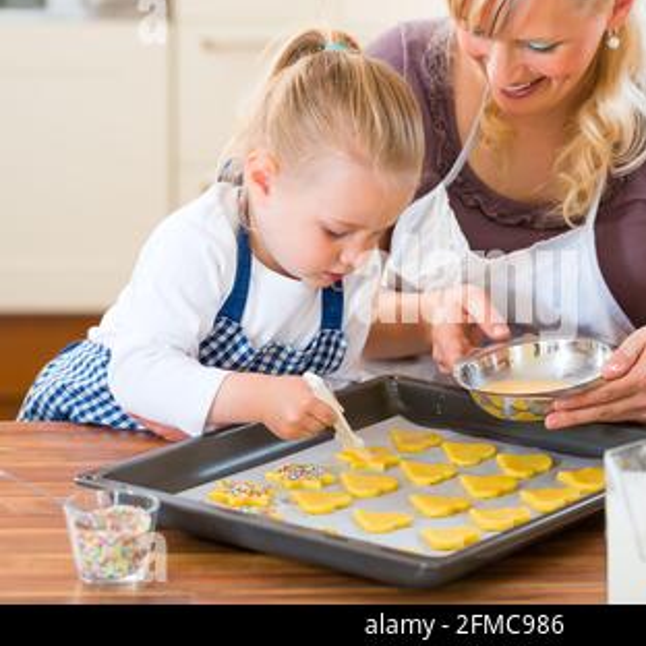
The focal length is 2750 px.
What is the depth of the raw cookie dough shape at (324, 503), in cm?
219.5
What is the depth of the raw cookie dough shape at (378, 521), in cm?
215.5
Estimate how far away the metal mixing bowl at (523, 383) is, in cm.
244.9
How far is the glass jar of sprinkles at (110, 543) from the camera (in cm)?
201.7
